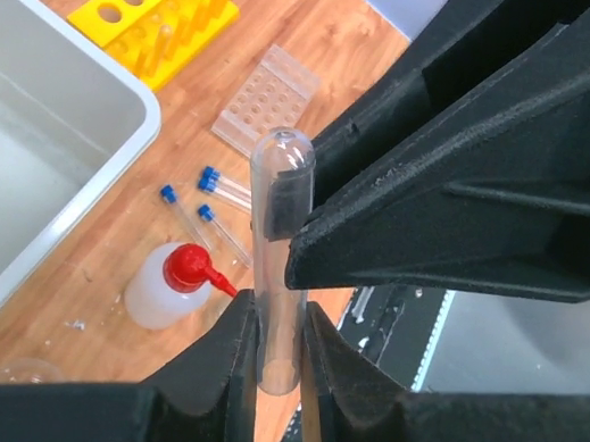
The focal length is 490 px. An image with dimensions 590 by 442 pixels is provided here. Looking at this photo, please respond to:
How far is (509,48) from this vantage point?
11.4cm

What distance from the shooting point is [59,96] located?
41.8cm

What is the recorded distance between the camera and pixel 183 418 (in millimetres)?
41

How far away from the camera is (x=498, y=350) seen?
652mm

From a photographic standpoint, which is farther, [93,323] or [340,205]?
[93,323]

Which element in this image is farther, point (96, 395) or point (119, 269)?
point (119, 269)

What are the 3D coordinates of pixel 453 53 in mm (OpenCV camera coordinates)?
(34, -36, 108)

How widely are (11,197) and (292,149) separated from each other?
0.429 metres

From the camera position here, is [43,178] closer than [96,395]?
No

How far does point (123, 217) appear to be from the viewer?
0.482 meters

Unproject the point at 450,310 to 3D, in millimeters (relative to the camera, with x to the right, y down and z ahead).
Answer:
(201, 116, 635)

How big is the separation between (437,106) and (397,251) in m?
0.035

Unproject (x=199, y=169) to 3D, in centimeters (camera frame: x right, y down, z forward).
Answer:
(-10.5, -5.6, 53.9)

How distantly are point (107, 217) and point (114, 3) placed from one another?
198mm

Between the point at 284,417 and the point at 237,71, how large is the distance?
1.331ft

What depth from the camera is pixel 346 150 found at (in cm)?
10.8

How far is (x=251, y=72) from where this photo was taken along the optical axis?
62.1cm

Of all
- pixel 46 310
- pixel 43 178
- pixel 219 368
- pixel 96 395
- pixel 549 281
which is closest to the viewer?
pixel 96 395

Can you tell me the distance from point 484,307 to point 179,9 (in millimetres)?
527

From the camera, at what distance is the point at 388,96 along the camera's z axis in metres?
0.107

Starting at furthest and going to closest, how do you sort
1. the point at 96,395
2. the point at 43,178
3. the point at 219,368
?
the point at 43,178
the point at 219,368
the point at 96,395

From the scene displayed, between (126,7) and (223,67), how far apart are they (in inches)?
6.31

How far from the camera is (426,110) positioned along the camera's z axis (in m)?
0.112
